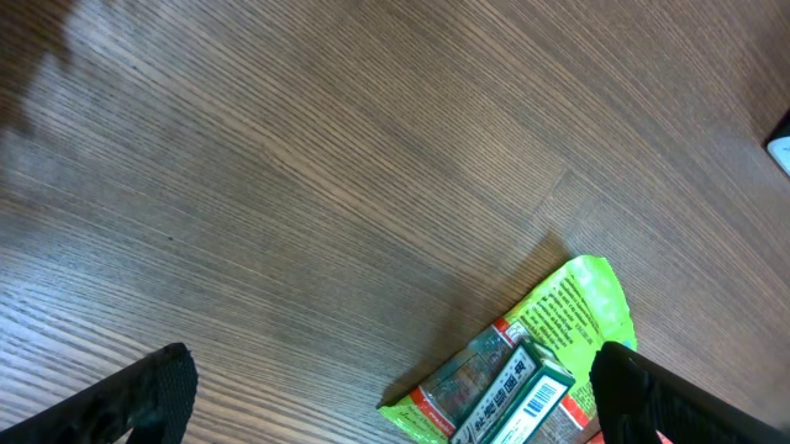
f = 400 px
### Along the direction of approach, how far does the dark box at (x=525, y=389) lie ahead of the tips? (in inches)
I'd say 3.8 inches.

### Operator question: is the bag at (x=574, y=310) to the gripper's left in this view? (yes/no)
No

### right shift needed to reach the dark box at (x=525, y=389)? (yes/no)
Yes

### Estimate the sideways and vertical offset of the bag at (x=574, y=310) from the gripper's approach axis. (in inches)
It's 4.7 inches right and 3.9 inches down.

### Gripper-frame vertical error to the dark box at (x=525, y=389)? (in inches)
It's 4.6 inches down in the gripper's frame.

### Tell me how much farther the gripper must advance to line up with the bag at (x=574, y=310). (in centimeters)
14.6 centimeters or so.

